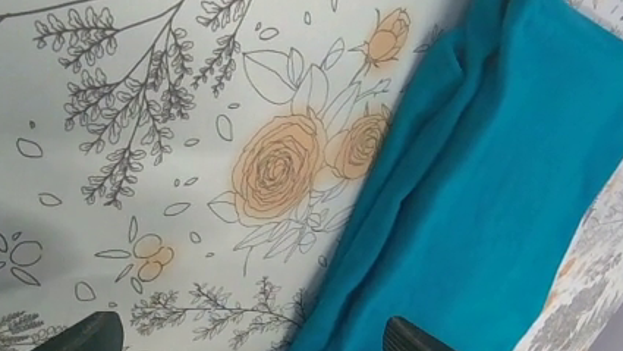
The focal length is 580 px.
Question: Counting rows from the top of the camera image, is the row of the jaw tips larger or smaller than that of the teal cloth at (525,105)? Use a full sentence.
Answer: The row number is larger for the jaw tips.

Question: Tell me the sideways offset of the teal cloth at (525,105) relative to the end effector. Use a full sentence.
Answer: The sideways correction needed to align the end effector with the teal cloth is 10.6 centimetres to the right.

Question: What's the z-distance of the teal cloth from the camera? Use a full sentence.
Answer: The teal cloth has a depth from the camera of 22.0 centimetres.

